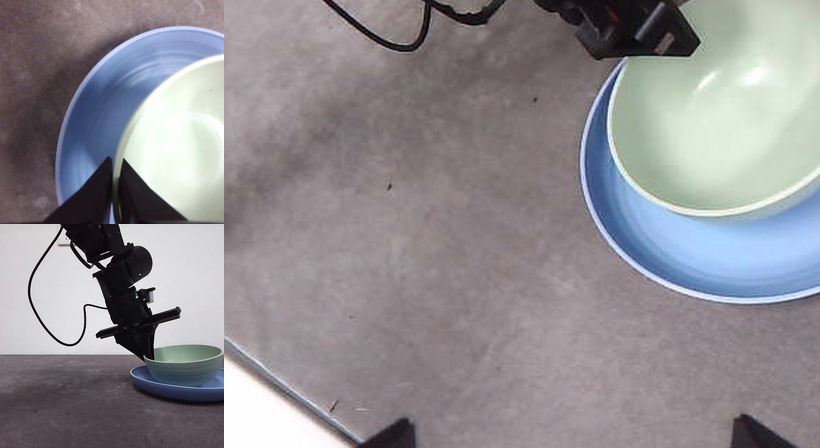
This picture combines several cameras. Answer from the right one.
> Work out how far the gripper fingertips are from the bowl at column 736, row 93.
31.0 centimeters.
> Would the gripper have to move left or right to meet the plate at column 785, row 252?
Right.
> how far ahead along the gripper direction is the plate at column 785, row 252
22.7 centimeters.
